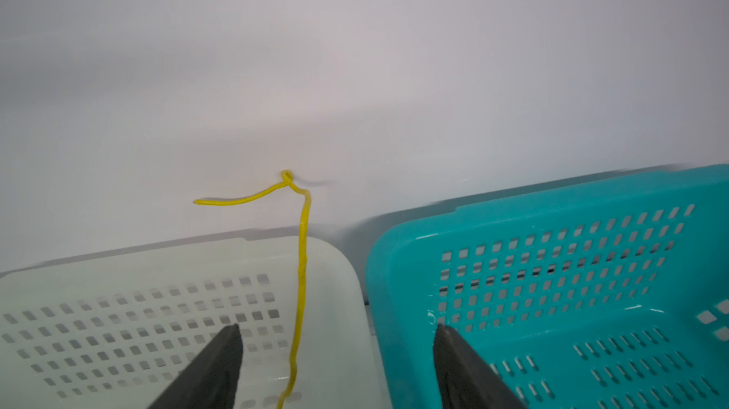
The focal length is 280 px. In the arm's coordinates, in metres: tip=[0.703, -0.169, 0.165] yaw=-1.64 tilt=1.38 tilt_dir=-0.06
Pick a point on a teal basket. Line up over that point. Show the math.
Teal basket: pixel (583, 280)
Spot straight below the gripper: (342, 378)
Gap right in the image ≈ 0.166 m
Gap up in the image ≈ 0.069 m
Image right, in the arm's axes = (cos(yaw), sin(yaw)) = (cos(-1.64), sin(-1.64)) = (-0.069, -0.998)
Image up, in the arm's axes = (-sin(yaw), cos(yaw)) = (0.998, -0.069)
Move = gap right × image right + gap up × image up = 0.166 × (-0.069, -0.998) + 0.069 × (0.998, -0.069) = (0.057, -0.170) m
Goal = tip + move = (0.703, -0.169) + (0.057, -0.170) = (0.760, -0.339) m
Distance to move = √(0.057² + (-0.170)²) = 0.179 m
Lined up before the move (within 0.02 m)? 0.179 ≥ 0.02, so no
